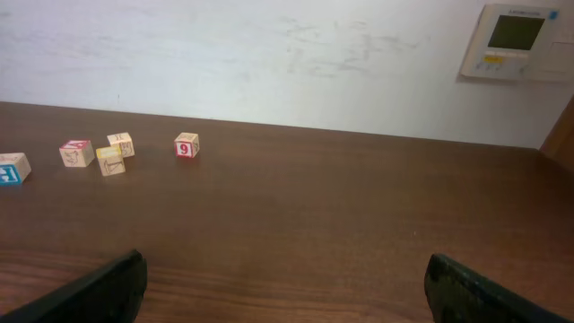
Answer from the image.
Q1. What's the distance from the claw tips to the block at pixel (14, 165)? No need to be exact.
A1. 0.45 m

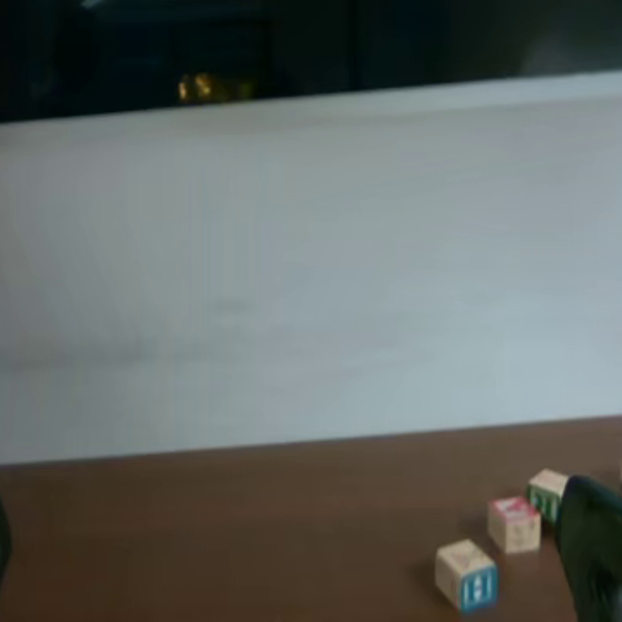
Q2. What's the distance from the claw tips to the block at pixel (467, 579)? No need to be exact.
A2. 0.36 m

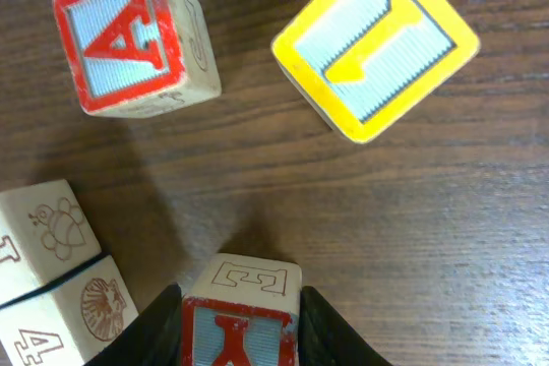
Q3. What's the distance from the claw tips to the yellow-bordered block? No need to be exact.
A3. 0.07 m

